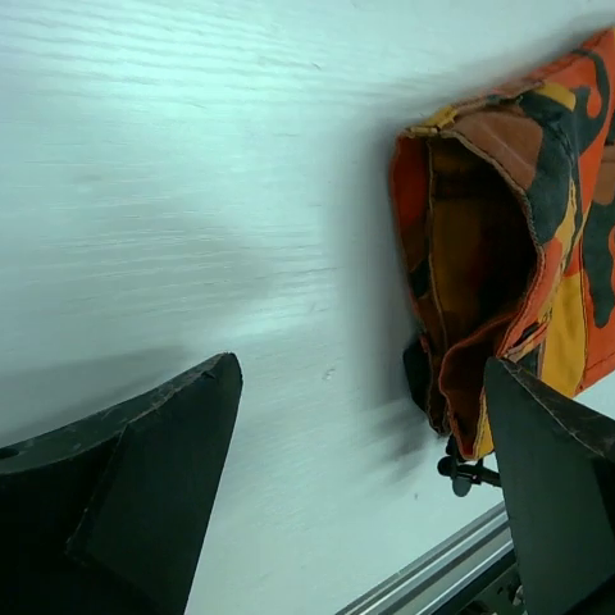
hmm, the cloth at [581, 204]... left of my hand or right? right
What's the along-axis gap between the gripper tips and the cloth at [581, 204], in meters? about 0.083 meters
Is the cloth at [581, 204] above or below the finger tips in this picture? above
